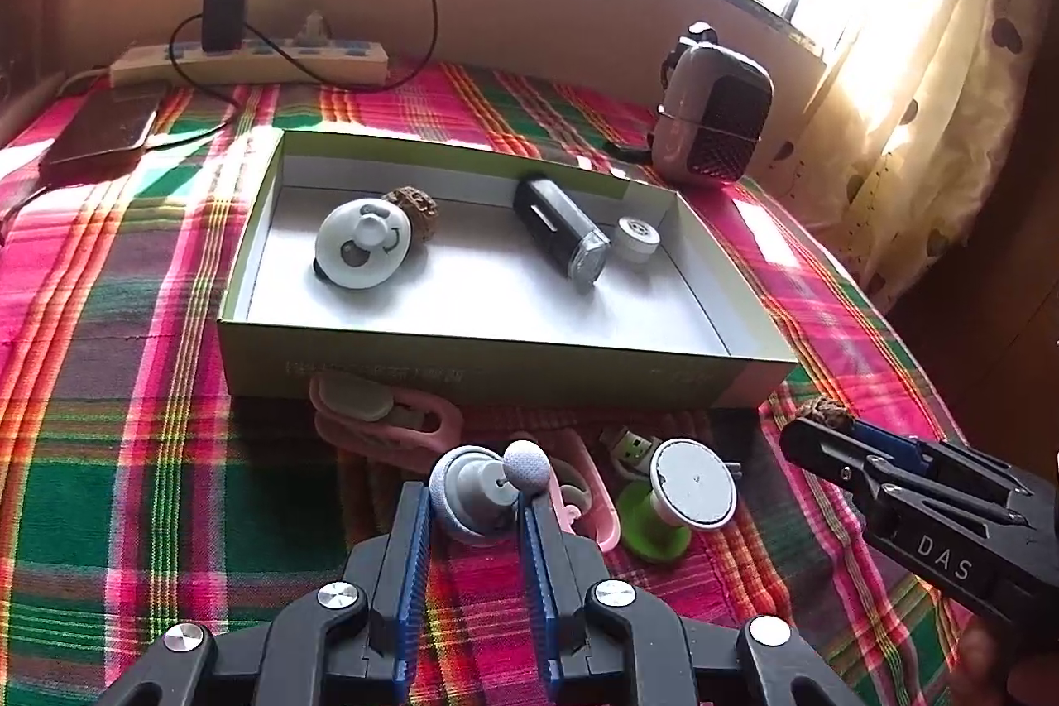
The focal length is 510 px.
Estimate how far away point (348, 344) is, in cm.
15.2
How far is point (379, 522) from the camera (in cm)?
14.9
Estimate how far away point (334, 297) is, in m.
0.21
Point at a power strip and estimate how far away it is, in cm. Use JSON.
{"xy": [249, 61], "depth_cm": 34.6}
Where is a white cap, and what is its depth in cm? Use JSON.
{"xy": [638, 235], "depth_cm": 27.1}
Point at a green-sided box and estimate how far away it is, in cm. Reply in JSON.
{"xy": [489, 376], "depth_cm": 17.5}
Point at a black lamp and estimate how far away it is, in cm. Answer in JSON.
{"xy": [559, 227], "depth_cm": 24.7}
